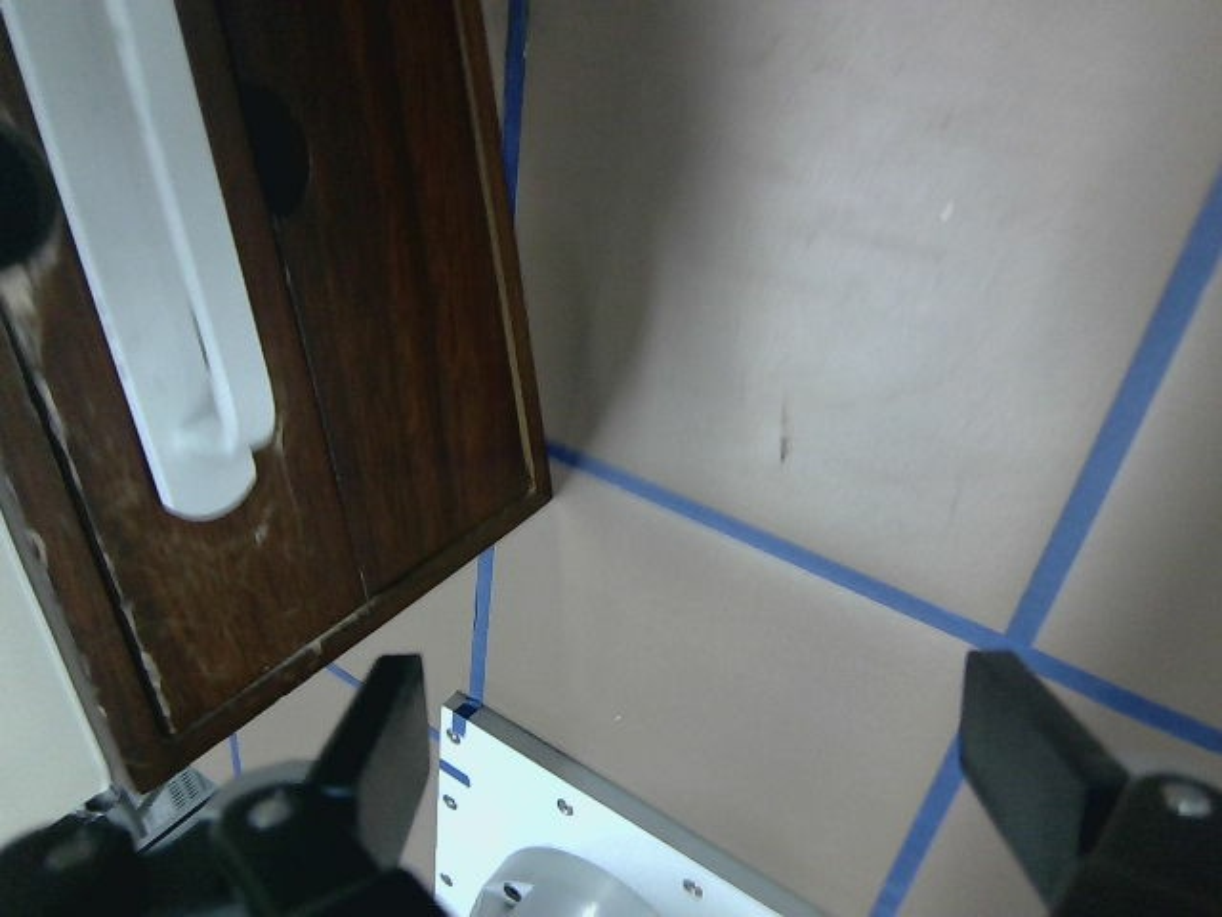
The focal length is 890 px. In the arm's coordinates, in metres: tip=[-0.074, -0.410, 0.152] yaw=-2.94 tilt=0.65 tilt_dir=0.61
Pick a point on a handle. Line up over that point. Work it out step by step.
Handle: at (104, 65)
Where the gripper would land: (991, 369)
Offset right in the image: about -0.168 m
Offset up in the image: about 0.099 m
Image right, in the arm's axes = (cos(yaw), sin(yaw)) = (cos(-2.94), sin(-2.94)) = (-0.980, -0.200)
Image up, in the arm's axes = (-sin(yaw), cos(yaw)) = (0.200, -0.980)
Move = offset right * image right + offset up * image up = -0.168 * (-0.980, -0.200) + 0.099 * (0.200, -0.980) = (0.184, -0.063) m
Target = tip + move = (-0.074, -0.410) + (0.184, -0.063) = (0.110, -0.473) m
Length of the move = sqrt(0.184^2 + (-0.063)^2) = 0.194 m
Lined up already (within 0.02 m)? 0.194 >= 0.02, so no
